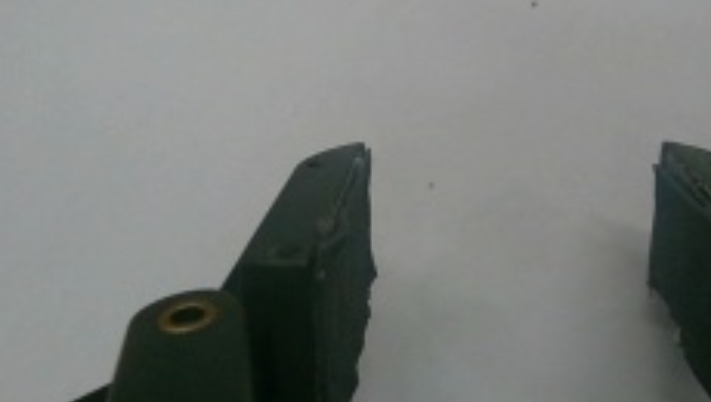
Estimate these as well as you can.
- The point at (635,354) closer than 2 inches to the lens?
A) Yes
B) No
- B
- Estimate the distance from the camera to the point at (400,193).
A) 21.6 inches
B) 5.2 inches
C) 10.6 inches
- B
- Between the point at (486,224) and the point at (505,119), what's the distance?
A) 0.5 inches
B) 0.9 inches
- B
